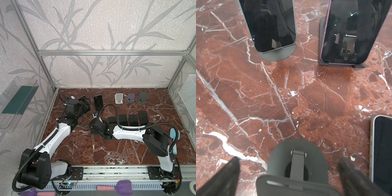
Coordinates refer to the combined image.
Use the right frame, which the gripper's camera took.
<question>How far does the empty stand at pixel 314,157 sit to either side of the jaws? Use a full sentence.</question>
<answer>The left/right gap between the gripper fingers and the empty stand at pixel 314,157 measures 37 millimetres to the right.</answer>
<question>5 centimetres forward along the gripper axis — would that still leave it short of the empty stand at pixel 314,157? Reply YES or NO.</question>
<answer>NO</answer>
